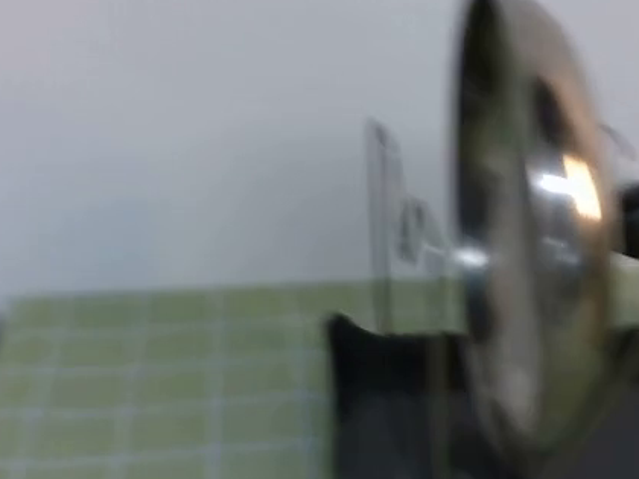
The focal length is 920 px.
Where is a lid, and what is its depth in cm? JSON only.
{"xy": [534, 203], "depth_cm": 37.2}
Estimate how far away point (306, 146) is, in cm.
61.4
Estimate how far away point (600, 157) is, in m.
0.380
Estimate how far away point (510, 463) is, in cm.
47.8
